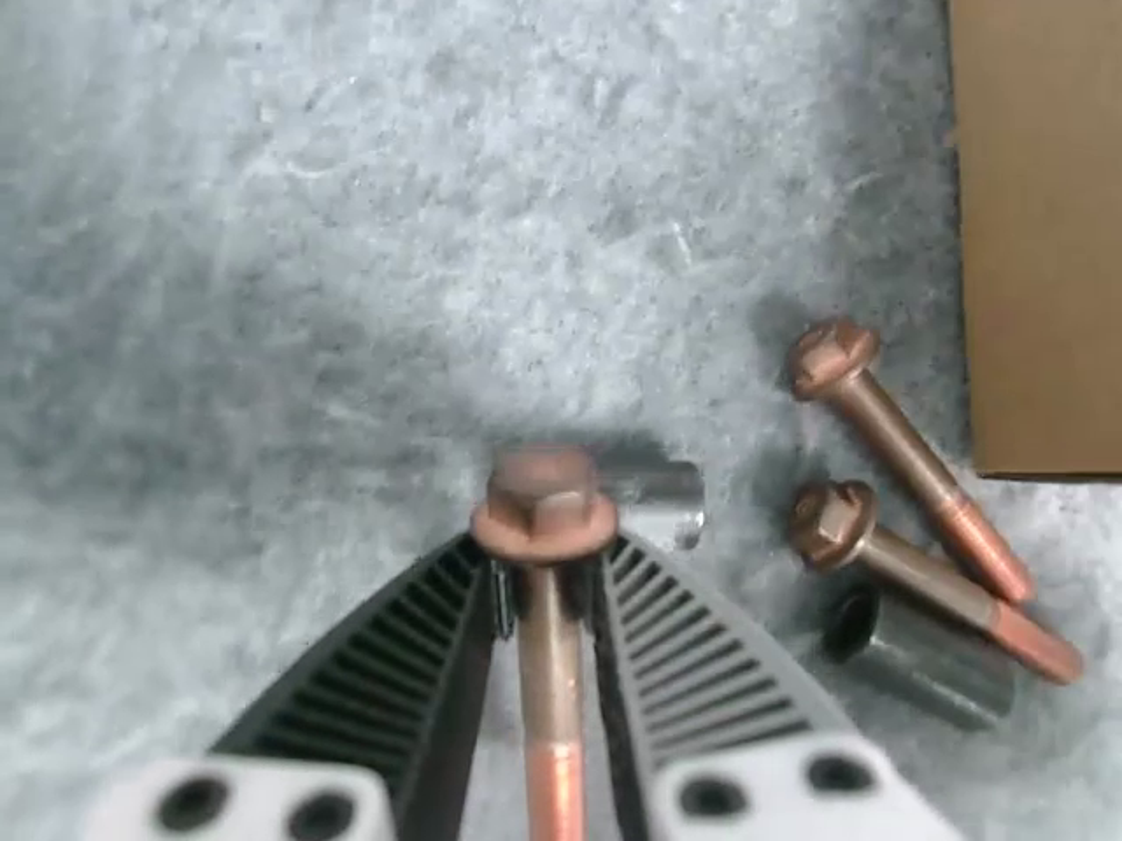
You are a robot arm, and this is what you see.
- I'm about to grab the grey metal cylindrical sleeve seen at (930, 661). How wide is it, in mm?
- The true width of the grey metal cylindrical sleeve seen at (930, 661) is 17 millimetres.
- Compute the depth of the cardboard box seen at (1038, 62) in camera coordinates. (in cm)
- The distance from the camera to the cardboard box seen at (1038, 62) is 15.5 centimetres.
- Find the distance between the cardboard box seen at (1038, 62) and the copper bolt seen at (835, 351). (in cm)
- Measured point to point, the cardboard box seen at (1038, 62) and the copper bolt seen at (835, 351) are 6.9 centimetres apart.
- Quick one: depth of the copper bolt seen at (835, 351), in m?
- Relative to the camera, the copper bolt seen at (835, 351) sits at a depth of 0.157 metres.
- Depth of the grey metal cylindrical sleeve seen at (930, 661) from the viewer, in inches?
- The grey metal cylindrical sleeve seen at (930, 661) has a depth from the camera of 6.1 inches.
